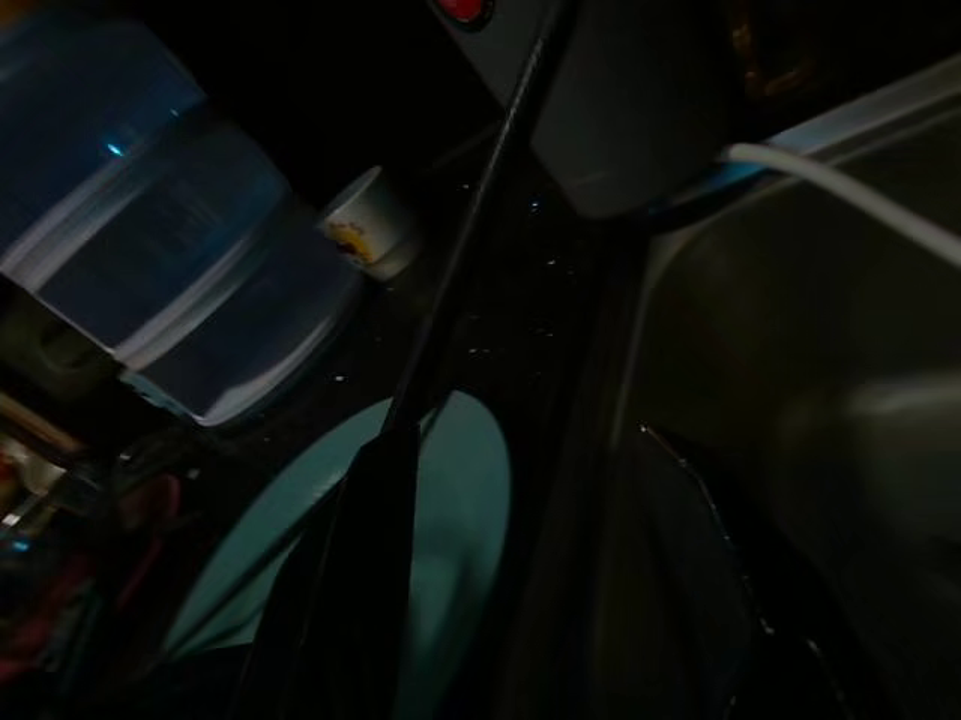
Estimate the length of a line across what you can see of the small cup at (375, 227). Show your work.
Physical size: about 7.1 cm
Edge pixels: (344, 254), (402, 204)
Size in pixels = sqrt((402 - 344)^2 + (254 - 204)^2) = 77 px
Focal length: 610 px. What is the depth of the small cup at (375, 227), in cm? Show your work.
Distance from the camera = focal length * physical size / size in pixels = 610 * 7.1 / 77 = 56.2 cm
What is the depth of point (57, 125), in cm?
45.1
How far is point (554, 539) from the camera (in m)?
0.24
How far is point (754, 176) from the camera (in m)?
0.36
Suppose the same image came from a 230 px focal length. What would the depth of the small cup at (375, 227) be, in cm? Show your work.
Distance from the camera = focal length * physical size / size in pixels = 230 * 7.1 / 77 = 21.2 cm
